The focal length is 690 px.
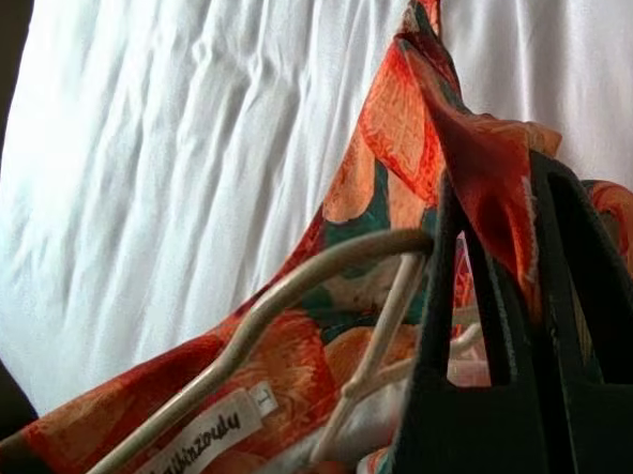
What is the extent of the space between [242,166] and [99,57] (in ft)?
0.887

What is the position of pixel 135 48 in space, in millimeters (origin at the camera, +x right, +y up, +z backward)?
(-153, 164, -628)

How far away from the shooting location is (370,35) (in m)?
0.389

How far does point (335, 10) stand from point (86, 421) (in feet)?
0.884

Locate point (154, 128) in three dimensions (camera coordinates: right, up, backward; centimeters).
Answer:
(-12.8, 8.9, -59.5)

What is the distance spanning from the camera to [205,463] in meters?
0.250

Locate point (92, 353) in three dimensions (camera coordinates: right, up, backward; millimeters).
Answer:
(-193, -102, -668)

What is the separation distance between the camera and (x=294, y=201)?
0.447 meters

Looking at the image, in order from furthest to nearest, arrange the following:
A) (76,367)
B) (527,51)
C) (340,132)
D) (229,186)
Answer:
(76,367) → (229,186) → (340,132) → (527,51)

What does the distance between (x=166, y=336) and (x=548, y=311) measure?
0.501 meters

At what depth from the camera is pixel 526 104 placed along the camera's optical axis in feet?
0.999

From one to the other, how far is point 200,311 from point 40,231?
1.039ft

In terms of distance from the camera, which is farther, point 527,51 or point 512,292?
point 527,51

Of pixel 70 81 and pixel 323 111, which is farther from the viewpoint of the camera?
pixel 70 81

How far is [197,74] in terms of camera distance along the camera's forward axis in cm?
54.7

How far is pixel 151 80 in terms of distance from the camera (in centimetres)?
60.2

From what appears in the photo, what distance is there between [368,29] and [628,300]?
331mm

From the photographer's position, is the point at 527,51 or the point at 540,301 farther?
the point at 527,51

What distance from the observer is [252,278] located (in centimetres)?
47.8

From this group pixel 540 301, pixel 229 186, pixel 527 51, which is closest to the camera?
pixel 540 301

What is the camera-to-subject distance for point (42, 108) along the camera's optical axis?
0.787 metres

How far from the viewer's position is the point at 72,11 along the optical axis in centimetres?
73.9
